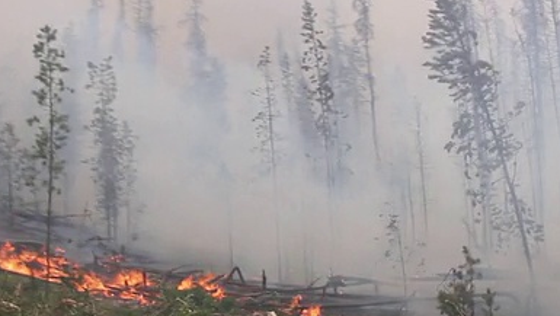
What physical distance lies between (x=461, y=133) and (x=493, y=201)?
1790 mm

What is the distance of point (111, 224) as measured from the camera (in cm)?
1531

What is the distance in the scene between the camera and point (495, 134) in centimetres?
1433

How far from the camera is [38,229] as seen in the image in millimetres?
15012

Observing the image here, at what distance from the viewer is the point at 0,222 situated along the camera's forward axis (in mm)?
15266

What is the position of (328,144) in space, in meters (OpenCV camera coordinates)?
(1.22, -0.33, 15.44)

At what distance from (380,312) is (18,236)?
877 cm

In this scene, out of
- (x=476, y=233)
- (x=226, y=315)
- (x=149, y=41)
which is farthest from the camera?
(x=149, y=41)

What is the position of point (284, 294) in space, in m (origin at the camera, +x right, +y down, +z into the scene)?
(0.11, 3.10, 13.82)

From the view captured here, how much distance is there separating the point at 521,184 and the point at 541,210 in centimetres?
85

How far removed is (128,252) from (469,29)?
9917 millimetres

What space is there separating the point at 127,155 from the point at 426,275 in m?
7.82

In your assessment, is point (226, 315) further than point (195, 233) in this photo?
No

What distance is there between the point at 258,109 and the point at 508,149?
6246 mm

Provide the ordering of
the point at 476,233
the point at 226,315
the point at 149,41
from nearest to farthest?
the point at 226,315, the point at 476,233, the point at 149,41

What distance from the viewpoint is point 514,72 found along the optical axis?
14529 millimetres

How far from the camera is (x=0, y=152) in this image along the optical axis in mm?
15505

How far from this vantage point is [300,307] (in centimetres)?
1351

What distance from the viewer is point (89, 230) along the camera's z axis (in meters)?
15.3

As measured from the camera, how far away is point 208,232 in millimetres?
14783

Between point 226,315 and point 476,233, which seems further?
point 476,233

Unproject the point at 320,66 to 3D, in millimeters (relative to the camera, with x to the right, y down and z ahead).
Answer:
(1070, -2371, 16031)

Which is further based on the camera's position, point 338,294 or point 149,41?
point 149,41
